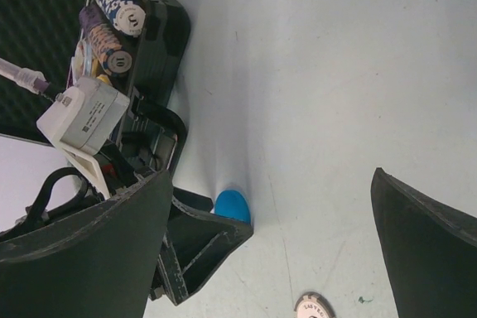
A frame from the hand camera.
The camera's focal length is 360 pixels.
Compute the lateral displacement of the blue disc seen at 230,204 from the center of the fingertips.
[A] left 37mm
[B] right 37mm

[A] left 37mm

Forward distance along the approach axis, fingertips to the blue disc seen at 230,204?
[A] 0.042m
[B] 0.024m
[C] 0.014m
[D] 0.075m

[D] 0.075m

